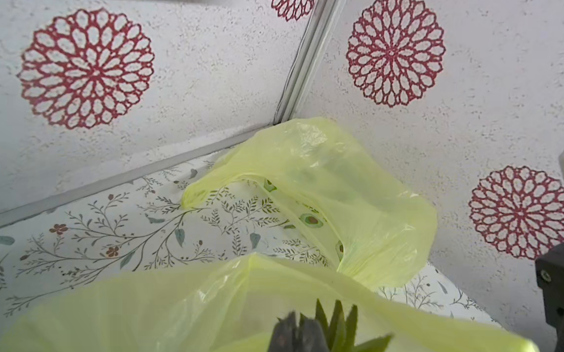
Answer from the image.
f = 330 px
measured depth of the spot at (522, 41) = 50.5 centimeters
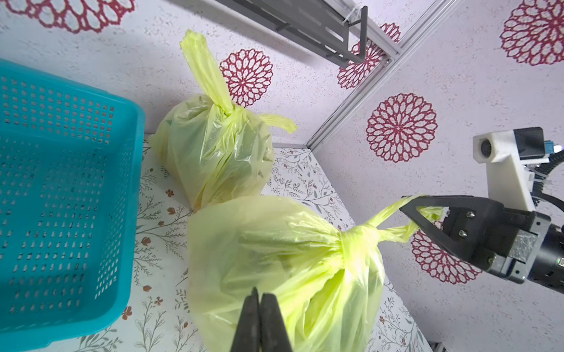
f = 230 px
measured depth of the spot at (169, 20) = 37.5 centimeters
